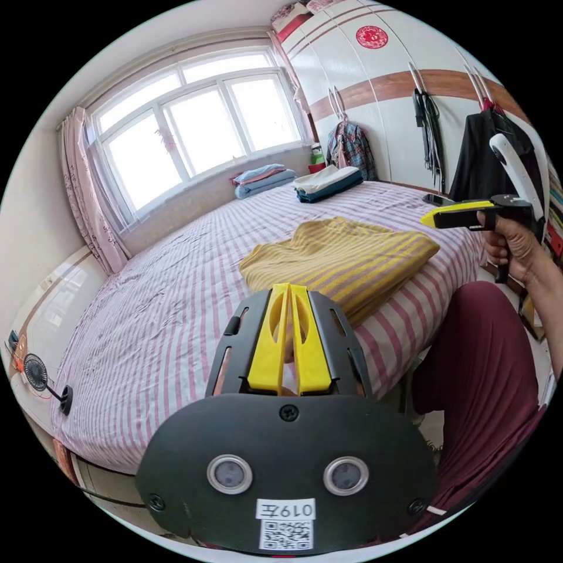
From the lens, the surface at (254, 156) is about 191 cm away.
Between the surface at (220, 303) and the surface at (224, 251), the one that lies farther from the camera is the surface at (224, 251).
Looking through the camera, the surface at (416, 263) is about 24 cm away.
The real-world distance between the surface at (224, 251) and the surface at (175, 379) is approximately 54 cm.
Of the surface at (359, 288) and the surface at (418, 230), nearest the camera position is the surface at (359, 288).
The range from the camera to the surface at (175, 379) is 27 cm.
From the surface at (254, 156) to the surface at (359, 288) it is 253 cm.
